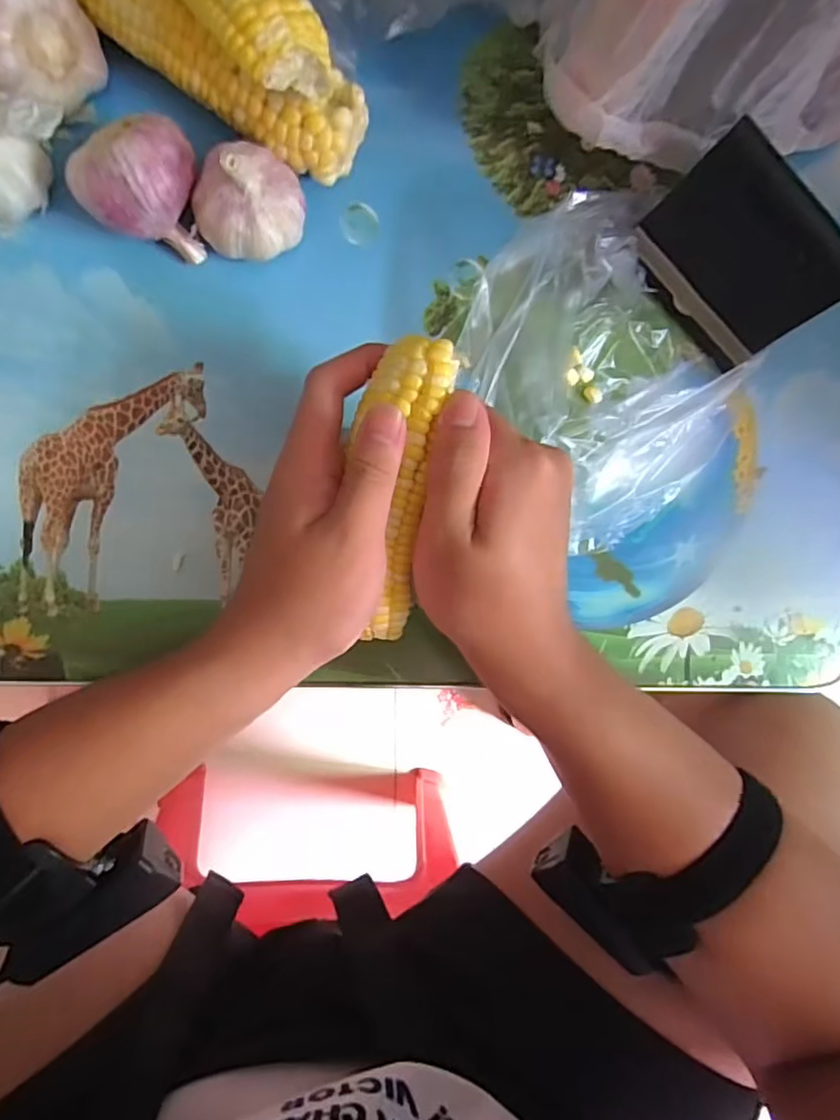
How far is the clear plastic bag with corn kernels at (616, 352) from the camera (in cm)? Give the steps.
Edge pixels: (513, 237), (690, 485)
True size: about 16.3 cm
Size in the image = sqrt((690 - 513)^2 + (485 - 237)^2) = 305 px
Focal length: about 590 px
Depth = focal length * true size / size in the image = 590 * 16.3 / 305 = 31.5 cm
